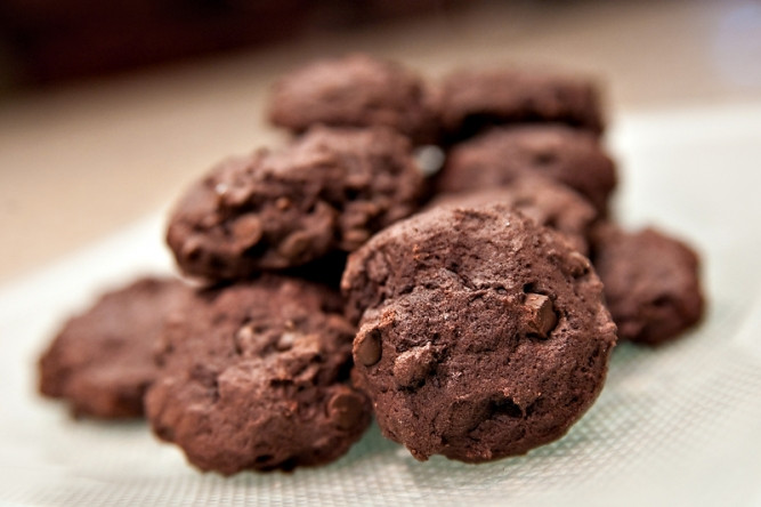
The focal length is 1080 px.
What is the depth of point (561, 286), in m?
0.224
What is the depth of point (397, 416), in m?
0.223
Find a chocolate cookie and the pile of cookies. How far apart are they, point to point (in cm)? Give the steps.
Chocolate cookie: at (477, 332), depth ≈ 22.0 cm
Pile of cookies: at (386, 279), depth ≈ 23.4 cm
Gap in the image plane ≈ 2.1 cm
Depth gap = 23.4 - 22.0 = 1.4 cm
Total distance = √(gap in the image plane² + depth gap²) = √(2.1² + 1.4²) = 2.5 cm
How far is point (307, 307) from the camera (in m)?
0.253
